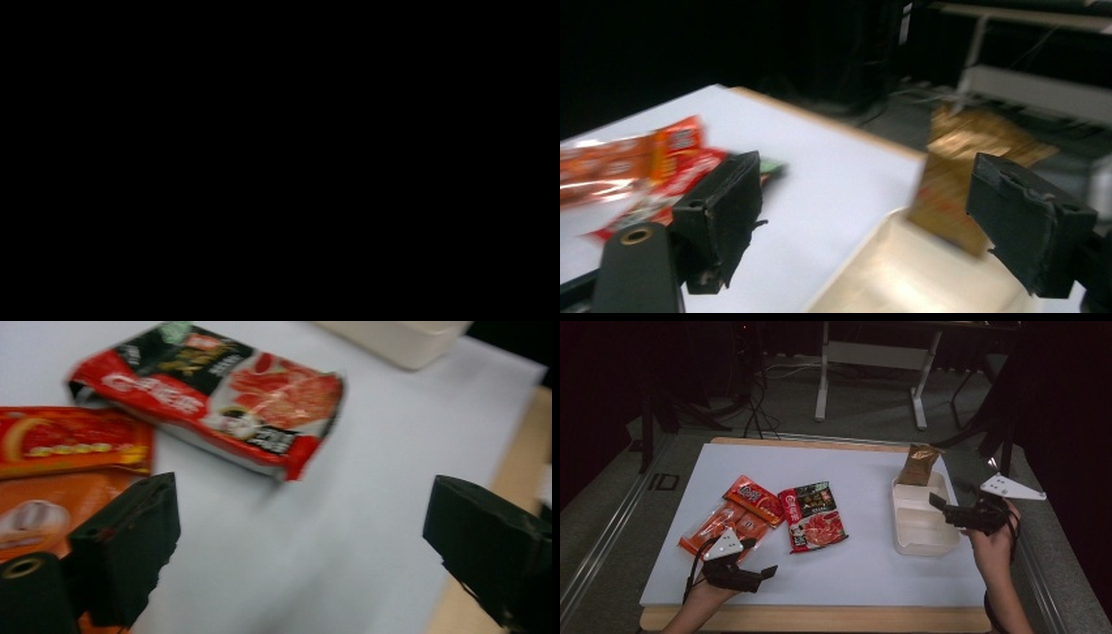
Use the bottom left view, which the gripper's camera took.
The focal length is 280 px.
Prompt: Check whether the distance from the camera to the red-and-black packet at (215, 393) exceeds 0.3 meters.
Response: no

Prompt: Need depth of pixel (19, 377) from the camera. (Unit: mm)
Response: 243 millimeters

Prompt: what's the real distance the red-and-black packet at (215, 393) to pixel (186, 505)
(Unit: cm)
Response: 9.5 centimeters

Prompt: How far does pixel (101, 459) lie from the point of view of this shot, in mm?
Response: 187 millimeters

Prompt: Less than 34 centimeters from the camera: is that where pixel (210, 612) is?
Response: yes

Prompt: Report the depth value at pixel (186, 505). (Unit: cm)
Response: 18.7 centimeters

